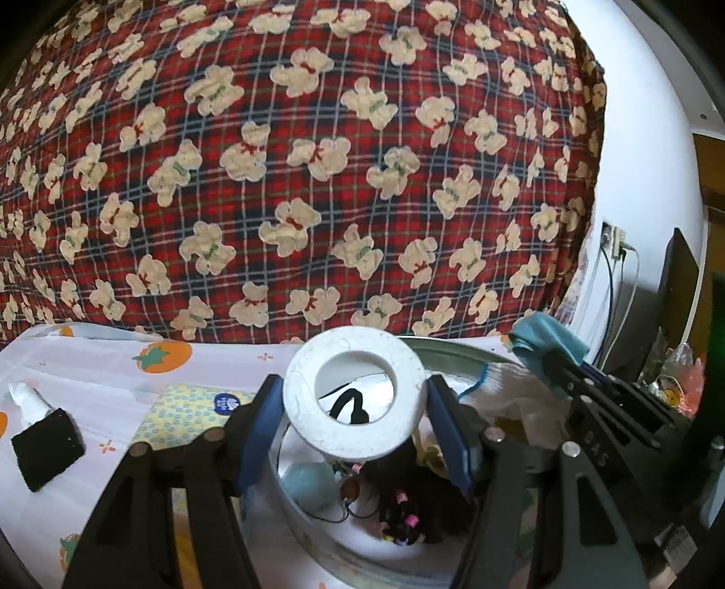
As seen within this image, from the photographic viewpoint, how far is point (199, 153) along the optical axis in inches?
10.05

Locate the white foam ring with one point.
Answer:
(355, 393)

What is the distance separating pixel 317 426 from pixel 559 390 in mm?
155

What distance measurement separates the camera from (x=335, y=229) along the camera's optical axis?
0.34m

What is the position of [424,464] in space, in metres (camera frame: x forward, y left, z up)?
(0.155, -0.045, -0.100)

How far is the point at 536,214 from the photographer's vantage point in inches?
16.21

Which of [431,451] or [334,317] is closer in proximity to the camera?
[431,451]

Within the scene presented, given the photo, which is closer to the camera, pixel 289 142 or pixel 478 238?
pixel 289 142

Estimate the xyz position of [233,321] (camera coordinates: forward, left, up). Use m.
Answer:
(0.370, 0.173, -0.016)

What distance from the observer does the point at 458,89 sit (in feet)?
0.92

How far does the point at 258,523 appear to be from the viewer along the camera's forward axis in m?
0.14

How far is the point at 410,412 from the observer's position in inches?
4.36

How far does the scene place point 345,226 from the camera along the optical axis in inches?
13.37

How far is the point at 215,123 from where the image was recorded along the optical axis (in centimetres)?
24.5

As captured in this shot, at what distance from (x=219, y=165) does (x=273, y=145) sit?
70 millimetres

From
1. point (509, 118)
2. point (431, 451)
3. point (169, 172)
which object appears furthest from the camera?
point (509, 118)

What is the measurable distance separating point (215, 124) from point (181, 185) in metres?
0.09

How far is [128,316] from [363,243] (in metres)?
0.37
